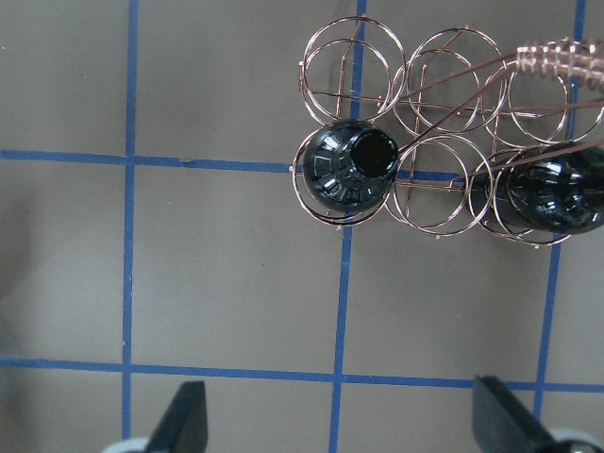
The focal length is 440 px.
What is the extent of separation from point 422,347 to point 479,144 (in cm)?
24.0

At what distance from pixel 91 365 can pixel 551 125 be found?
588 millimetres

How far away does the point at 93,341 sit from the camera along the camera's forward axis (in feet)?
1.640

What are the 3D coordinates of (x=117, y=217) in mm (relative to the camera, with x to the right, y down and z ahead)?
(-212, -7, 485)

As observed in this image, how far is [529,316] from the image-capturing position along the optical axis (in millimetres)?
505

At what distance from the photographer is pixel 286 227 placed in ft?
1.607

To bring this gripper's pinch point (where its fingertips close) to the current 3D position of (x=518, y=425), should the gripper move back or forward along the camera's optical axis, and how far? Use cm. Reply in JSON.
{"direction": "back", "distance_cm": 4.6}

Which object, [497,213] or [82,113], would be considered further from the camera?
[82,113]

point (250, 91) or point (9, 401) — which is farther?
point (9, 401)

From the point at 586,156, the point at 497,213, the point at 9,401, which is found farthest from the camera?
the point at 9,401

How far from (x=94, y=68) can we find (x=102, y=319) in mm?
278

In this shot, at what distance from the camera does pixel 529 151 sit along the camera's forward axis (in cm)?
37.0

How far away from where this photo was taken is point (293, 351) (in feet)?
1.656

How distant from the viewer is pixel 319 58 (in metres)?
0.473

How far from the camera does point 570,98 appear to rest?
47.8cm

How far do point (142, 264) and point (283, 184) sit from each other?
0.599ft

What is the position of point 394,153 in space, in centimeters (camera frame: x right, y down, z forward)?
(4.6, -3.7, 23.1)

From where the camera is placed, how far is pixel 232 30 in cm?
46.7

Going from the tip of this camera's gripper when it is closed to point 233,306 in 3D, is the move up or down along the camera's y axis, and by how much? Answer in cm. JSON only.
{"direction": "down", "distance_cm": 3.4}

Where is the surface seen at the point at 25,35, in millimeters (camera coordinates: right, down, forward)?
(-303, -202, 464)

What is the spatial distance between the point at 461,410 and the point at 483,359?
0.067m

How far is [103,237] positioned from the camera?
1.600ft

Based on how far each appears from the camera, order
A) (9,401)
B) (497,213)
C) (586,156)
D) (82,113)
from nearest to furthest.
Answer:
1. (586,156)
2. (497,213)
3. (82,113)
4. (9,401)

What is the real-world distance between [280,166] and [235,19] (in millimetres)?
163

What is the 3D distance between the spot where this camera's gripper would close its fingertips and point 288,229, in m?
0.336

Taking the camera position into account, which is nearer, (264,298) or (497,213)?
(497,213)

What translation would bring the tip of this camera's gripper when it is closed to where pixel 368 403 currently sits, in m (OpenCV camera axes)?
(0.061, 0.152, 0.353)
